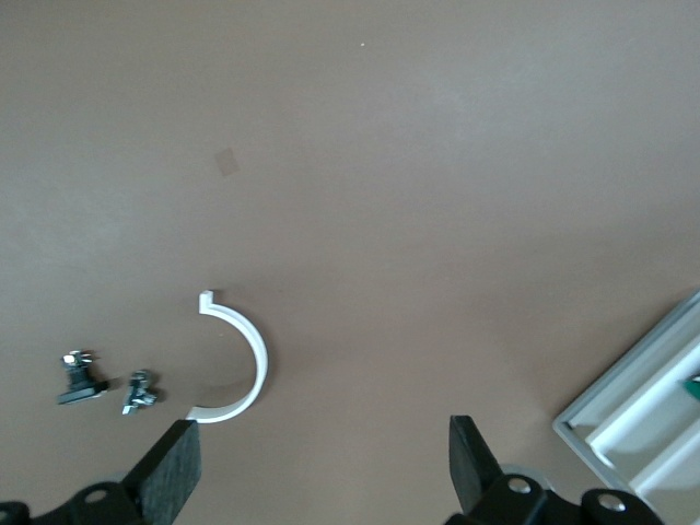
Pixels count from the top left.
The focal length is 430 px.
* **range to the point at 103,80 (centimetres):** 50.0
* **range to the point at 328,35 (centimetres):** 49.6
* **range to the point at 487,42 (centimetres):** 50.1
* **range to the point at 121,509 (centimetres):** 9.8
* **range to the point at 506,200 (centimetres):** 53.7
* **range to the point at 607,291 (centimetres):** 56.1
